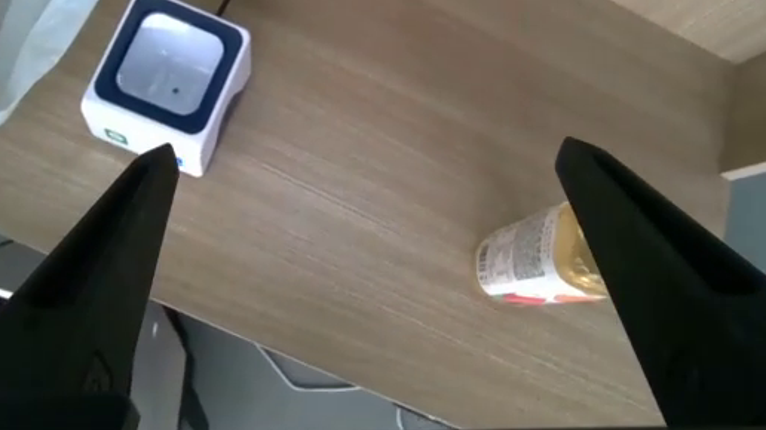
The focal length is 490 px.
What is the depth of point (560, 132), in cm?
49.2
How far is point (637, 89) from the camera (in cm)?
52.6
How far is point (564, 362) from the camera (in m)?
0.432
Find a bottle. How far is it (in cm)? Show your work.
Position in the image: (538, 270)
Opposite edges: (516, 222), (550, 303)
Size in the image = √((550 − 516)² + (303 − 222)²) = 88 px
Actual size ≈ 6.4 cm
Distance from the camera = focal length × actual size ÷ size in the image = 490 × 6.4 ÷ 88 = 35.6 cm
